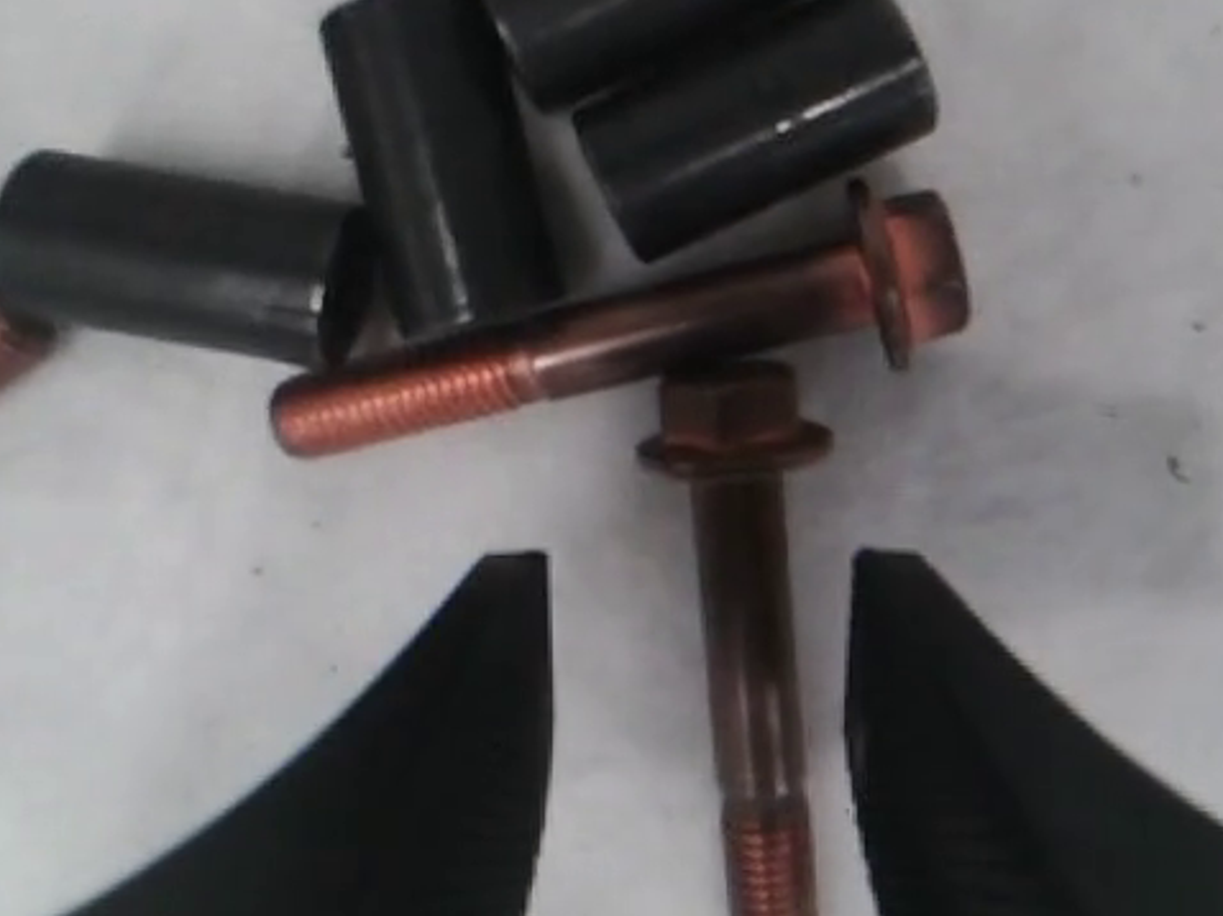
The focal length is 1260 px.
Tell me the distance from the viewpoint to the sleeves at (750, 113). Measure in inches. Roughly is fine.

5 inches

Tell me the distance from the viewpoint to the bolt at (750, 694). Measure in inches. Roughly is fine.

5 inches

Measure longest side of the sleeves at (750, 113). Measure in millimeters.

35 millimeters

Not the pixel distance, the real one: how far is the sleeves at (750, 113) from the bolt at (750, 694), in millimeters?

61 millimeters

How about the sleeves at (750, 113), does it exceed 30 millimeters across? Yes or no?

no

